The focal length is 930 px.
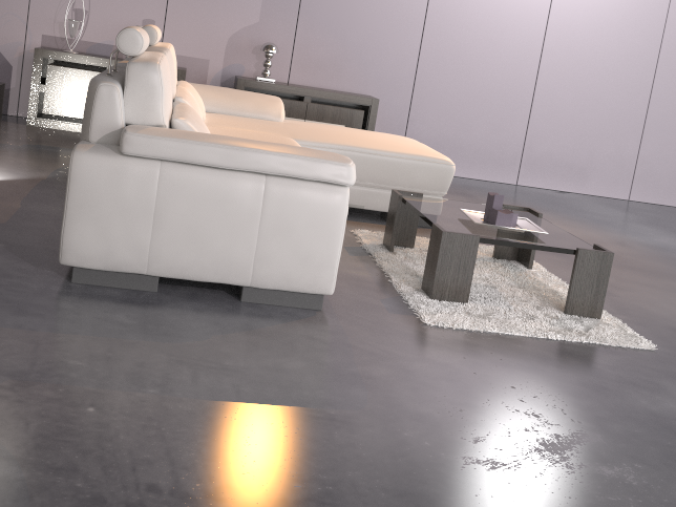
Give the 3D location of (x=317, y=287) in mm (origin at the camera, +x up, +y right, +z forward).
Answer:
(-113, -70, 3192)

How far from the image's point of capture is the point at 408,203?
4.13m

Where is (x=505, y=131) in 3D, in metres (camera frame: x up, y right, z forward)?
(0.99, 1.36, 7.56)

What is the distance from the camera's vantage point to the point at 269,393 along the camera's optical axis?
2440 mm

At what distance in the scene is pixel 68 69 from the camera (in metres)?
6.50

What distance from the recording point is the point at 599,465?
234cm

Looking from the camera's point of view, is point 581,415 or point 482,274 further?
point 482,274

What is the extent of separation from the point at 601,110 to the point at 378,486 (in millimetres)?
6213

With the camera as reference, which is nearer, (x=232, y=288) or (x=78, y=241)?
(x=78, y=241)

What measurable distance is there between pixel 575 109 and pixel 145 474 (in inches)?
251

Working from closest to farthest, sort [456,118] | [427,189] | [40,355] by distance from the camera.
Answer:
[40,355] → [427,189] → [456,118]

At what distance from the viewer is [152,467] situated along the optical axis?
1946mm

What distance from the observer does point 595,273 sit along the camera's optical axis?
3.66 m

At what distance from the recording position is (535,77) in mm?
7483

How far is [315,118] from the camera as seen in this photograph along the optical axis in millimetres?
6862

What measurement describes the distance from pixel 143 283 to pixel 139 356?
617mm

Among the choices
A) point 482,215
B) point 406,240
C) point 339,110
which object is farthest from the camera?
point 339,110

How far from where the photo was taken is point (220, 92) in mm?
5468

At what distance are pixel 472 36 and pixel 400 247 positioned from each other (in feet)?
11.3

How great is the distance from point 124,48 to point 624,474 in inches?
84.9

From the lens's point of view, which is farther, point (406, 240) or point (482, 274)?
point (406, 240)

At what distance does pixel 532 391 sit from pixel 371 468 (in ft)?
2.78

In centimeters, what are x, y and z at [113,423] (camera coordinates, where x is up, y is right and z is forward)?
(-38, -50, 211)
